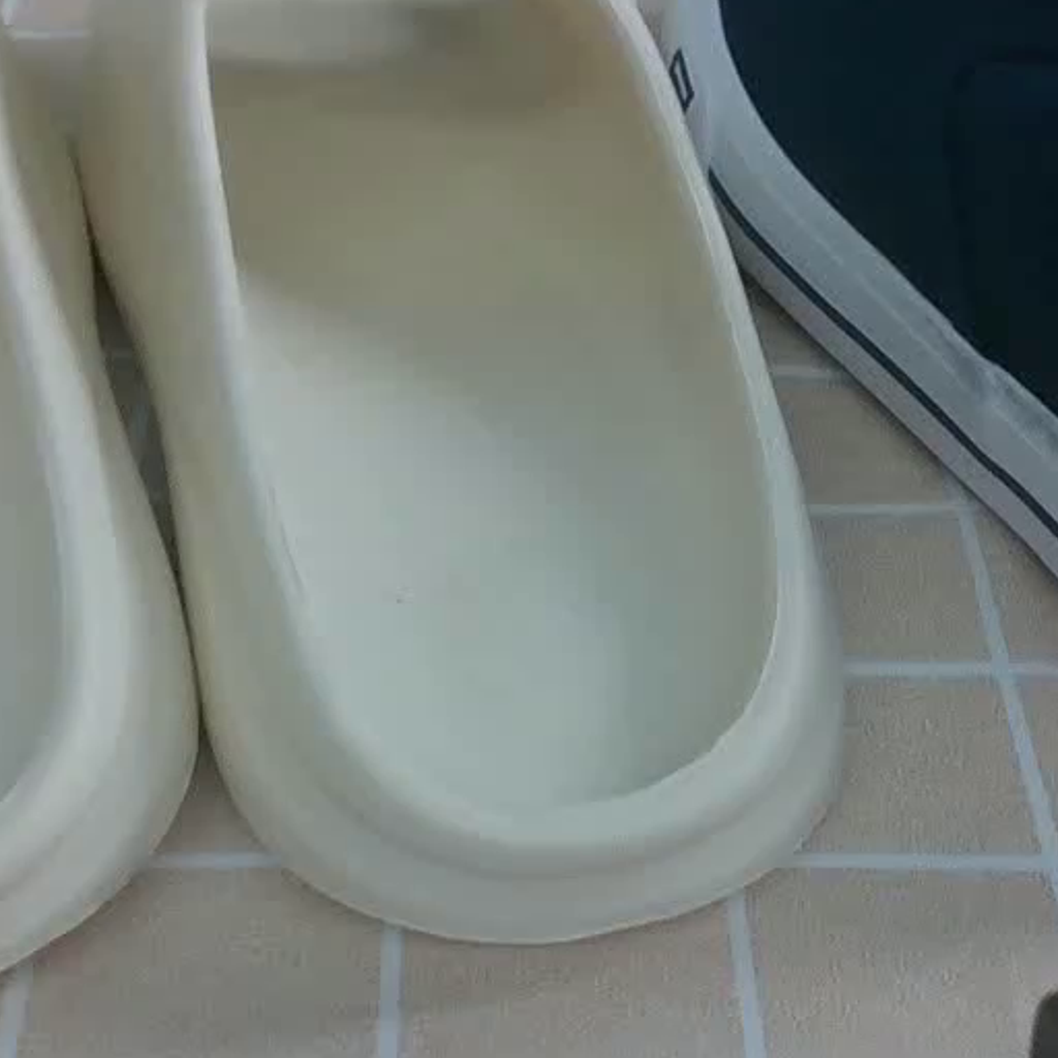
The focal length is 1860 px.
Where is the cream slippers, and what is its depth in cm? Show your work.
Position in the image: (478, 527)
Edge pixels: (166, 468), (754, 333)
Size in the image = √((754 - 166)² + (468 - 333)²) = 603 px
True size ≈ 12.3 cm
Distance from the camera = focal length × true size / size in the image = 1860 × 12.3 / 603 = 37.9 cm
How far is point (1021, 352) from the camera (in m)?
0.38
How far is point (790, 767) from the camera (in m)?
0.35
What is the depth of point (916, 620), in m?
0.41
